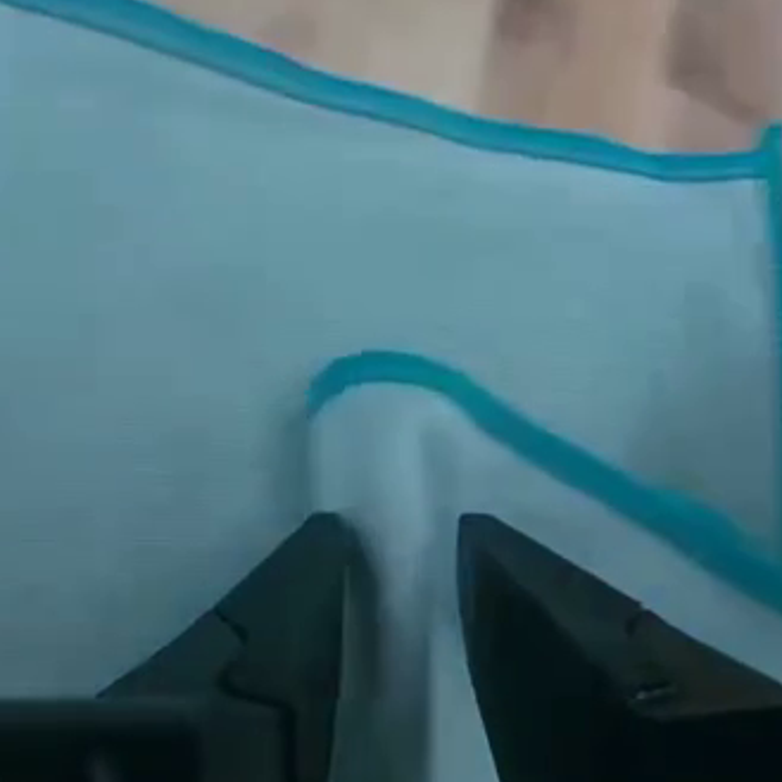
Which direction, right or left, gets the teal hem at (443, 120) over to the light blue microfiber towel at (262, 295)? Left
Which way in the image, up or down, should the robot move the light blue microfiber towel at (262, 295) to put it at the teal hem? Up
